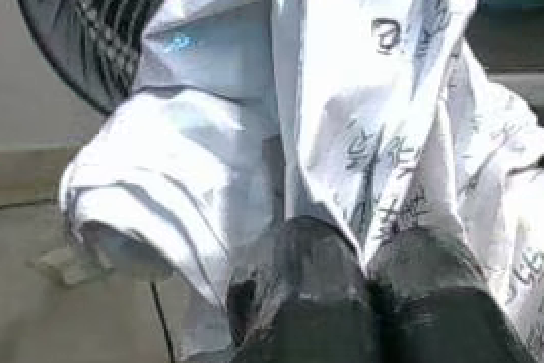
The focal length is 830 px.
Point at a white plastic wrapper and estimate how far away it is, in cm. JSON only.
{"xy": [309, 80], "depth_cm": 10.6}
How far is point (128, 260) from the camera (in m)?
0.117
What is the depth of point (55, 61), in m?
0.541
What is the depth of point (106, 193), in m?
0.116
